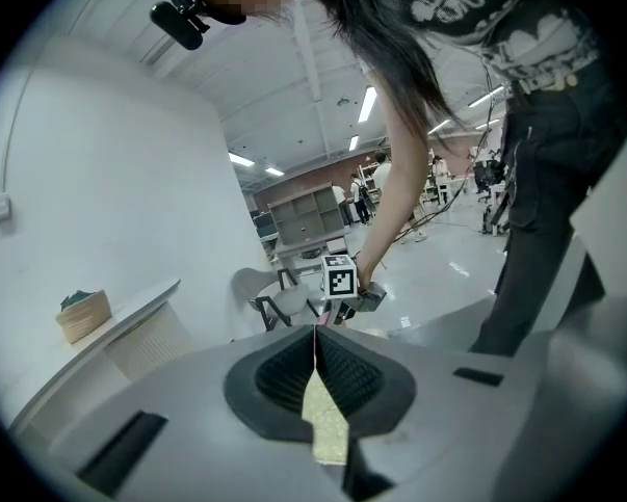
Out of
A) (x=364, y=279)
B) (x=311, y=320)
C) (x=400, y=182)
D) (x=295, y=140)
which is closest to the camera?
(x=400, y=182)

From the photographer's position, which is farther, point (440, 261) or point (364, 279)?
point (440, 261)

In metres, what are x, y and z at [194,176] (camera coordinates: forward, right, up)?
(1.094, -1.037, 0.652)

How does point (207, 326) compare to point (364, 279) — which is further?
point (207, 326)

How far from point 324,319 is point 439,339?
71.9cm

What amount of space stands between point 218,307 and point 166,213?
0.779m

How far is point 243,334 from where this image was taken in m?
1.222

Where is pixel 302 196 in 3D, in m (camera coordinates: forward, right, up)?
(2.005, -0.151, 0.718)

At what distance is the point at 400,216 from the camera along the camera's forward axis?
0.289 meters

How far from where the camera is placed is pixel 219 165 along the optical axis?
1.448m

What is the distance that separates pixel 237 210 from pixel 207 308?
43.30 inches

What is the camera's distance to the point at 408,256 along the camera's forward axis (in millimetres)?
2266

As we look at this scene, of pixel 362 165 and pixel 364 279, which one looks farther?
pixel 362 165

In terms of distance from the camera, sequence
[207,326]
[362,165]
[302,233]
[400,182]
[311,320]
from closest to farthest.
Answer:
[400,182]
[207,326]
[311,320]
[302,233]
[362,165]

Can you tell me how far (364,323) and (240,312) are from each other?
1162 mm

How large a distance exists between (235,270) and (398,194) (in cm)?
145.2

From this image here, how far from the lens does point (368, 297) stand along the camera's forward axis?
34.6cm

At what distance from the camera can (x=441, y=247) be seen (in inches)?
81.98

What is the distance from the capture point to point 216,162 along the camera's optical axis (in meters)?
1.406

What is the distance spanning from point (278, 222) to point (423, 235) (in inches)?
105.52

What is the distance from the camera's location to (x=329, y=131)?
3.464 m

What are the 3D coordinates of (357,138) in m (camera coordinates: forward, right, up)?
(3.745, 1.238, 3.143)

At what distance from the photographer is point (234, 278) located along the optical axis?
1279mm
